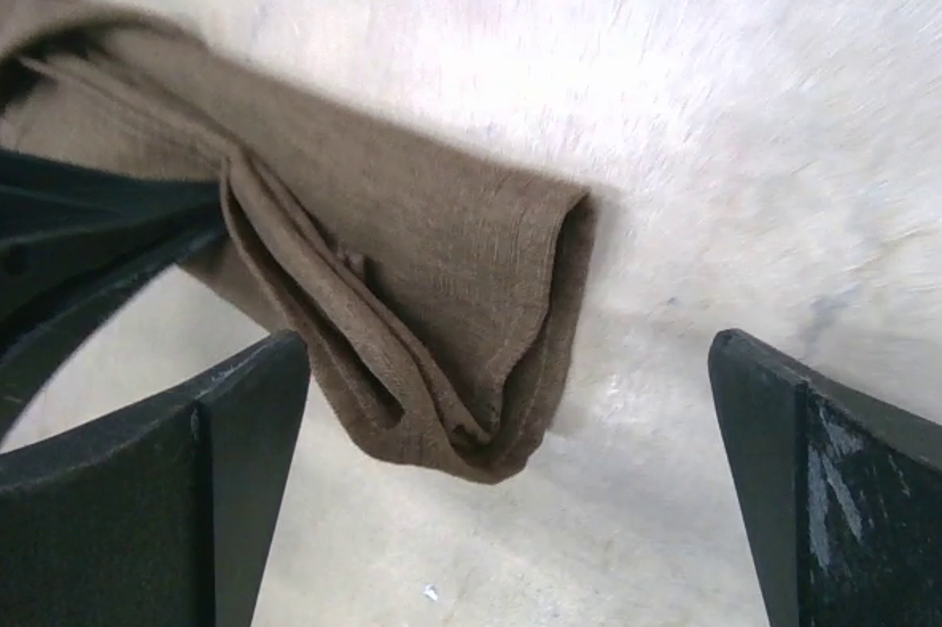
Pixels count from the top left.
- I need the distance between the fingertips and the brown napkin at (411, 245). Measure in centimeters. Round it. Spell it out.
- six centimetres
